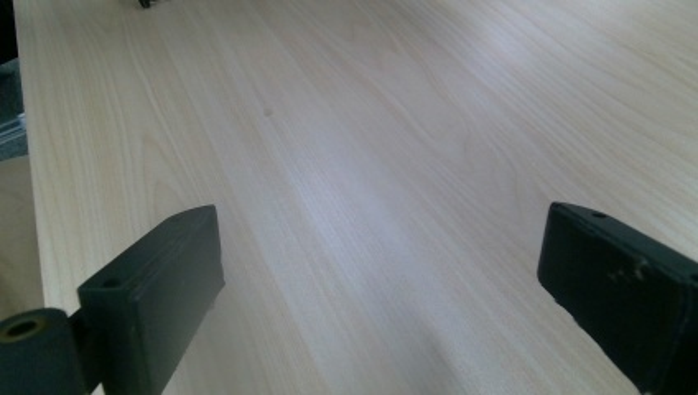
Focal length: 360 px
How far back is the spot at (585, 17) relative to the spot at (200, 300), as seen by the camera, in millimeters? 197
Estimate the distance that separates the spot at (283, 88) and the spot at (200, 300). Measure in millimeters. 200
Let me know the depth of the spot at (165, 361). Measure in millimeters. 68
Of the spot at (283, 88) and the spot at (664, 223), which one is farther from the camera? spot at (283, 88)
